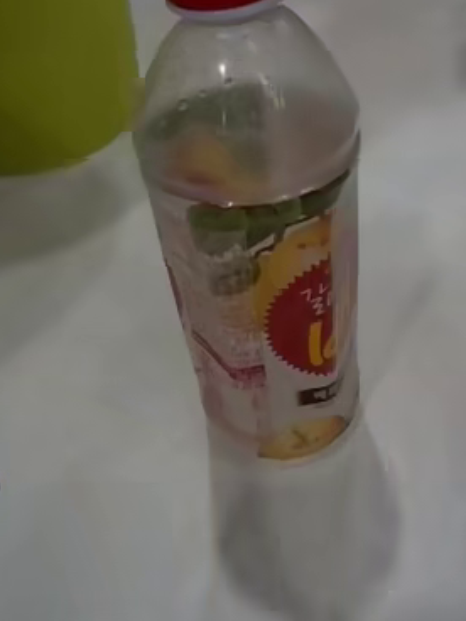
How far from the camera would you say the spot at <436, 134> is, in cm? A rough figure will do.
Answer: Looks like 43 centimeters.
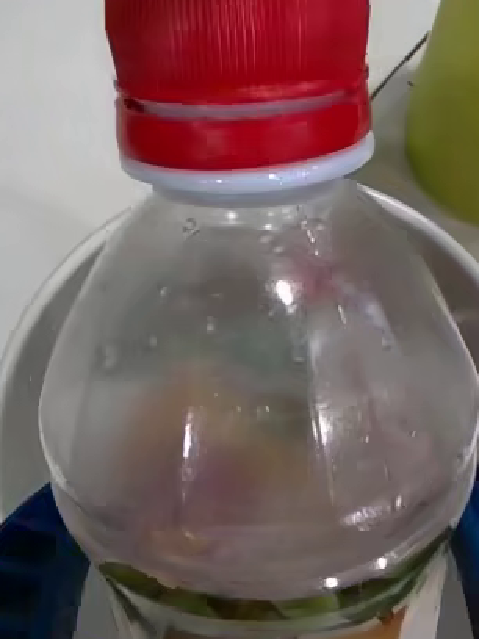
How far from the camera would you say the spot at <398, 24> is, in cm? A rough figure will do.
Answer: Looks like 48 centimeters.
